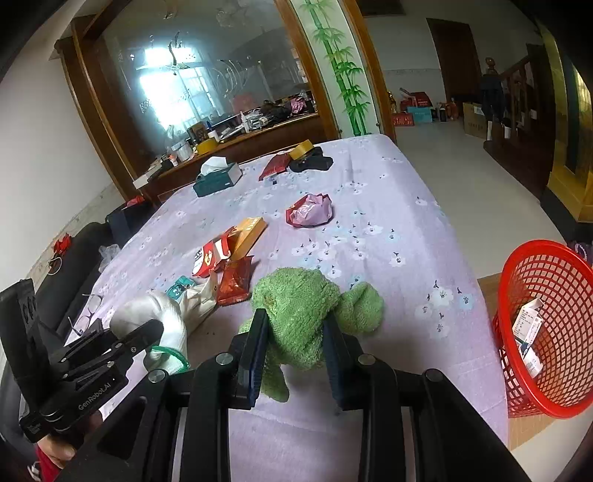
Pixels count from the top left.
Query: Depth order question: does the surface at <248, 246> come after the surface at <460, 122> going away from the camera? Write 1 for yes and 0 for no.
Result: 0
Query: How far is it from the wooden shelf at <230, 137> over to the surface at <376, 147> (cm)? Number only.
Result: 71.8
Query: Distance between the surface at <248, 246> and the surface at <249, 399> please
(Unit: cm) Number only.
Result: 31.9
